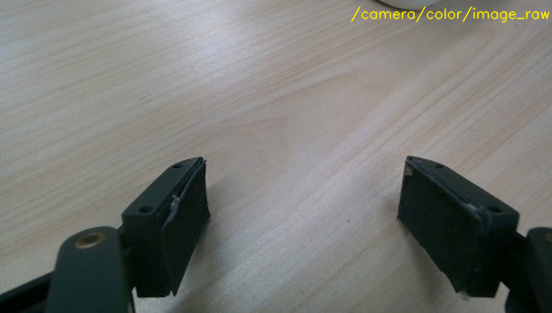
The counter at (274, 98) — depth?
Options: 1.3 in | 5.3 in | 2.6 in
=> 5.3 in
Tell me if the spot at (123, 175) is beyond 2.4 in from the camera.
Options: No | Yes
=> Yes
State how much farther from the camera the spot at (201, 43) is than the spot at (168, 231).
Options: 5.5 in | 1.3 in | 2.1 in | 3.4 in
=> 3.4 in
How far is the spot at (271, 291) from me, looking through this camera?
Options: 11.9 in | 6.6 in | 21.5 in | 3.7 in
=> 3.7 in
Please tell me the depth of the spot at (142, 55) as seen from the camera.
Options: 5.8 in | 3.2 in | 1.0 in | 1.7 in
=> 5.8 in
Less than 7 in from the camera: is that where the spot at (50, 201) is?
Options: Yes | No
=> Yes
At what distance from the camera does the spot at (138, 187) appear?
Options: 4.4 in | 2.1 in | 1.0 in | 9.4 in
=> 4.4 in
